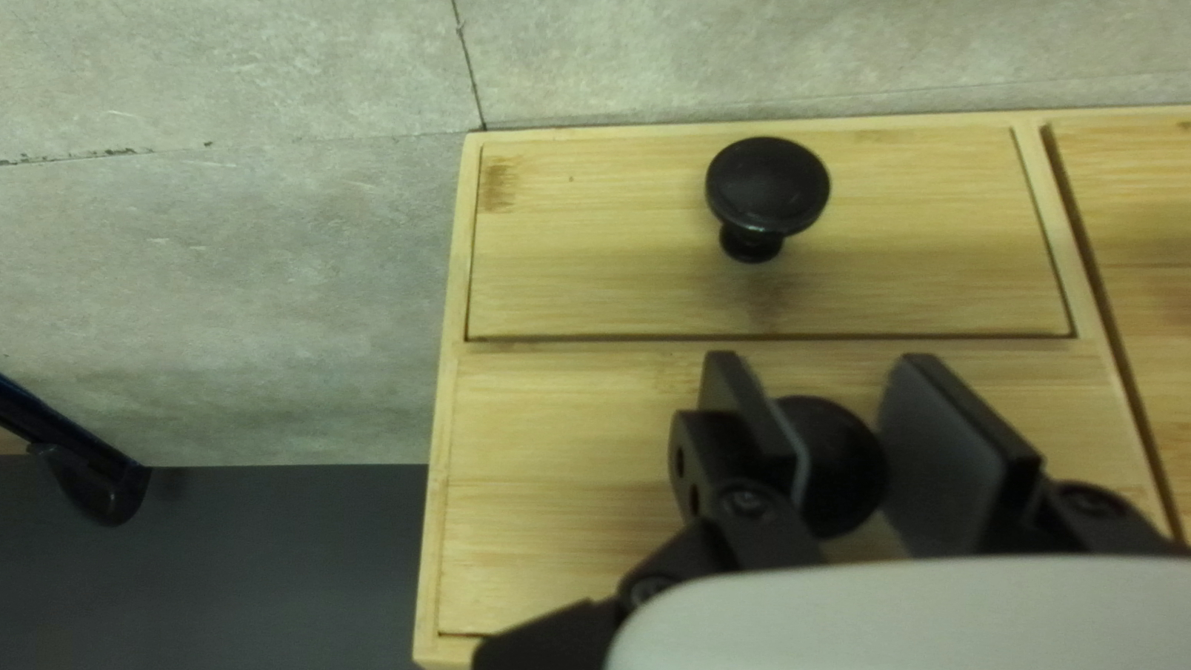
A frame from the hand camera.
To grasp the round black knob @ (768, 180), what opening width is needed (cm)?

2.9 cm

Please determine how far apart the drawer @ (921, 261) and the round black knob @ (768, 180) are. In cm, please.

5.0 cm

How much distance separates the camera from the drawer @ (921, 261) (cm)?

20.9 cm

